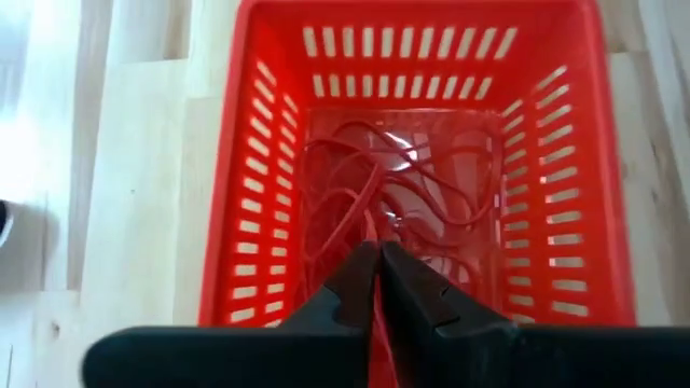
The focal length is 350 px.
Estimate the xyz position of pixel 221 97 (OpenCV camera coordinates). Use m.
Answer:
(-0.062, -0.049, 0.170)

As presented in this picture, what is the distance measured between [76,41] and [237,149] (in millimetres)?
148

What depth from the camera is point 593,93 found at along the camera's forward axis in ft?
0.333

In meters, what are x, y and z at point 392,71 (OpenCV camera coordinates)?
(0.018, -0.050, 0.138)

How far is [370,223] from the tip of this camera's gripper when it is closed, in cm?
3.8

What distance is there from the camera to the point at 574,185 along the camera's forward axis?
0.107 m

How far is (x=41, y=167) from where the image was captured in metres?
0.169

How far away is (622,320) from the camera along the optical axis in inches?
3.48

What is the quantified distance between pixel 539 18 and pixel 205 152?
14.5cm

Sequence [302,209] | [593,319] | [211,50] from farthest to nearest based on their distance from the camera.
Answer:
[211,50], [302,209], [593,319]

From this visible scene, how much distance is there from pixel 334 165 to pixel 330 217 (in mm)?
23

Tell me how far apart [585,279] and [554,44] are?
0.076 m

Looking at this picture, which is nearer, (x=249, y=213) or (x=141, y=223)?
(x=249, y=213)

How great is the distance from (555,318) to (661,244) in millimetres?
75

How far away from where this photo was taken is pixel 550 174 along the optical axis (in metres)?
0.118

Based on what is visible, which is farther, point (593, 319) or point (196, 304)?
point (196, 304)

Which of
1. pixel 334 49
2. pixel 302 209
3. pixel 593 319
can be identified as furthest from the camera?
pixel 302 209

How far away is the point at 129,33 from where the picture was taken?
181 mm

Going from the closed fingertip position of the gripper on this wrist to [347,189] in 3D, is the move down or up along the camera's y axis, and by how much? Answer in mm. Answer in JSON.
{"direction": "up", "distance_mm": 22}

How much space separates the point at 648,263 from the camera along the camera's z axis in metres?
0.144

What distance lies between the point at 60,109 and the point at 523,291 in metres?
0.230

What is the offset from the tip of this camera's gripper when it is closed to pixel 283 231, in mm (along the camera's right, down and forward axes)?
(-36, -5, 31)

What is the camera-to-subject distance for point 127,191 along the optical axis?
164 mm

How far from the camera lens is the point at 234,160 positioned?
0.106 meters

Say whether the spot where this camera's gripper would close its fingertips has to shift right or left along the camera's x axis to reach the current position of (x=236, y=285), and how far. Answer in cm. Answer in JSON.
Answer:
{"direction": "left", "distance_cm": 4.4}

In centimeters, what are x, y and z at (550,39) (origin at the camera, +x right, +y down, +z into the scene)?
(6.8, -5.3, 11.5)

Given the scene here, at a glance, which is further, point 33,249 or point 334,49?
point 33,249
